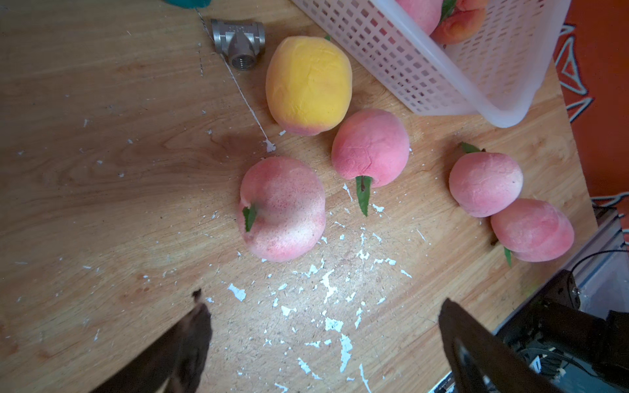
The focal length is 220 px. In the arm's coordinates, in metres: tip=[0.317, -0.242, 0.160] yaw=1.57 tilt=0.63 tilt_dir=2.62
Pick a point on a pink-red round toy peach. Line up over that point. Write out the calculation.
Pink-red round toy peach: pixel (280, 220)
Spot straight below the gripper: (282, 266)
Error right in the picture ≈ -0.005 m
Error up in the picture ≈ 0.035 m
Picture right, in the arm's axes = (cos(yaw), sin(yaw)) = (cos(1.57), sin(1.57)) = (0.001, 1.000)
Picture up, in the arm's axes = (-sin(yaw), cos(yaw)) = (-1.000, 0.001)
Move = error right × picture right + error up × picture up = -0.005 × (0.001, 1.000) + 0.035 × (-1.000, 0.001) = (-0.035, -0.005) m
Goal = tip + move = (0.317, -0.242) + (-0.035, -0.005) = (0.282, -0.247) m
Length of the move = √((-0.035)² + (-0.005)²) = 0.035 m
Lined up already (within 0.02 m)? 0.035 ≥ 0.02, so no
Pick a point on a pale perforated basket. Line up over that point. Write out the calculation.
Pale perforated basket: pixel (483, 75)
Spot straight below the gripper: (282, 266)
Error right in the picture ≈ 0.225 m
Error up in the picture ≈ 0.181 m
Picture right, in the arm's axes = (cos(yaw), sin(yaw)) = (cos(1.57), sin(1.57)) = (0.001, 1.000)
Picture up, in the arm's axes = (-sin(yaw), cos(yaw)) = (-1.000, 0.001)
Move = error right × picture right + error up × picture up = 0.225 × (0.001, 1.000) + 0.181 × (-1.000, 0.001) = (-0.181, 0.225) m
Goal = tip + move = (0.317, -0.242) + (-0.181, 0.225) = (0.136, -0.017) m
Length of the move = √((-0.181)² + 0.225²) = 0.289 m
Lined up already (within 0.02 m)? 0.289 ≥ 0.02, so no
